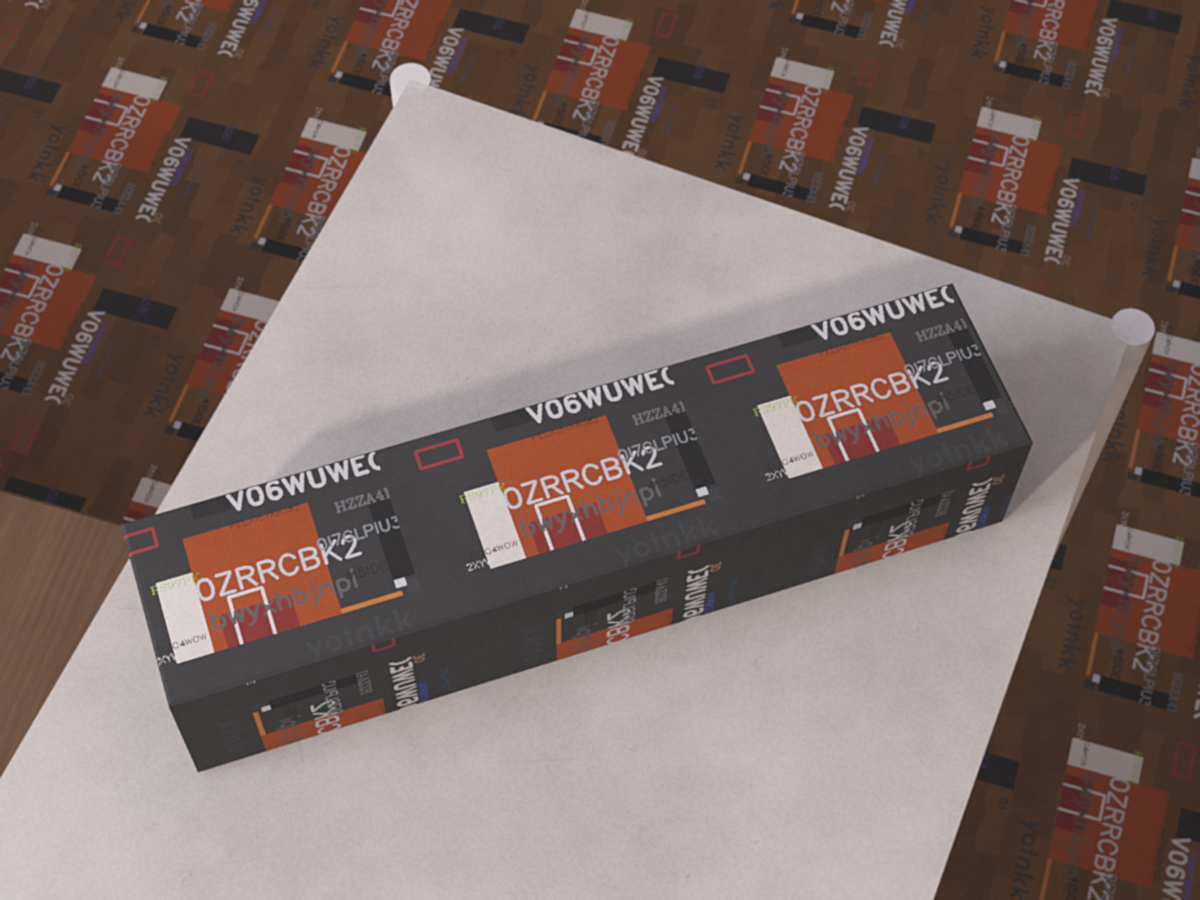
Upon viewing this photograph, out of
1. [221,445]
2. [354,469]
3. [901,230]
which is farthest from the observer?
[901,230]

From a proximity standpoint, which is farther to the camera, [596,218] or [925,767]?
[596,218]

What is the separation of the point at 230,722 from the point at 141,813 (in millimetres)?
34

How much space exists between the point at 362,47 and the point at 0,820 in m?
1.534

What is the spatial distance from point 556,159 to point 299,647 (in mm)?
170

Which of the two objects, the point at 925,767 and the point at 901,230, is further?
the point at 901,230

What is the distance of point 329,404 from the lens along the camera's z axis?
1.696 feet

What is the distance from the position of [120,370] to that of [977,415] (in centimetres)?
137.9

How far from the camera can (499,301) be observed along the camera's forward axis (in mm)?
532

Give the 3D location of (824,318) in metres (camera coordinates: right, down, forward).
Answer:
(0.056, -0.033, 0.530)

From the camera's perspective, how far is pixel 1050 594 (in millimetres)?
1670

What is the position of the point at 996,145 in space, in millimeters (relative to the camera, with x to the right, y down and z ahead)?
(353, -271, 1883)

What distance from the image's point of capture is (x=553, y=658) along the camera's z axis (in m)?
0.482

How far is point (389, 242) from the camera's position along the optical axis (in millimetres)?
540

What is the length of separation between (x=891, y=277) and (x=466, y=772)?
0.552 ft

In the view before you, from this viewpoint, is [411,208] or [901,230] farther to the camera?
[901,230]

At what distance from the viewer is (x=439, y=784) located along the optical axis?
1.542ft

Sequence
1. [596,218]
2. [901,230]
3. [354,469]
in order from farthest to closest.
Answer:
[901,230] > [596,218] > [354,469]

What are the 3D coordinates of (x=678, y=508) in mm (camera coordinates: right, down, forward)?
(17, 13, 459)

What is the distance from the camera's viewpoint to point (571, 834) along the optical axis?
46.5 centimetres

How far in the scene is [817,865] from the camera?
1.515 ft

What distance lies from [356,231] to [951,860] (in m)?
1.131

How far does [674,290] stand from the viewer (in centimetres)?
53.4
